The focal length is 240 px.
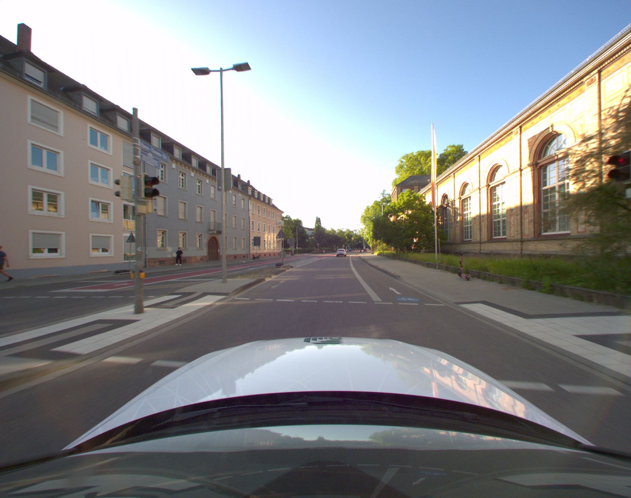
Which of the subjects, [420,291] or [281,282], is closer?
[420,291]

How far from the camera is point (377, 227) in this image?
2812 centimetres

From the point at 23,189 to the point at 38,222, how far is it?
197 centimetres

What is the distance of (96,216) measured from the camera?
59.0 feet

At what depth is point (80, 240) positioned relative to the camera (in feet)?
54.7

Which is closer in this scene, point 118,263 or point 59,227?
point 59,227

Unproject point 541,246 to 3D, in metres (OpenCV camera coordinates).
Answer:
(13.44, -0.06, 14.35)

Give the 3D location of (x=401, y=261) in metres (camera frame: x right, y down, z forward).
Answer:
(8.63, 1.40, 24.88)

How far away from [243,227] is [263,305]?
37.1 meters

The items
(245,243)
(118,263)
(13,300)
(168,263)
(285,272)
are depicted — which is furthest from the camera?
(245,243)

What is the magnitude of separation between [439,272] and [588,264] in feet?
25.0

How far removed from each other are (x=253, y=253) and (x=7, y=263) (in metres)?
32.6

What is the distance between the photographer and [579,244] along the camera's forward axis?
277 inches

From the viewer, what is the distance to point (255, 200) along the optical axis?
45.5 metres

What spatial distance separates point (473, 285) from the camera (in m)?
8.96

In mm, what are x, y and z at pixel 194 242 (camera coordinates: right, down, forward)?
(-15153, -586, 28462)

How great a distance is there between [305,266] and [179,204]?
17.0m

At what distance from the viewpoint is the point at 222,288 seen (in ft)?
26.9

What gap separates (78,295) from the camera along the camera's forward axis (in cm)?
854

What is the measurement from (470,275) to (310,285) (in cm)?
670

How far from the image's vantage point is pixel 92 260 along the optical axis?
17419 mm

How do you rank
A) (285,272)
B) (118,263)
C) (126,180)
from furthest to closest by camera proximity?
(118,263)
(285,272)
(126,180)

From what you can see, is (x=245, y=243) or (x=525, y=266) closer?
(x=525, y=266)
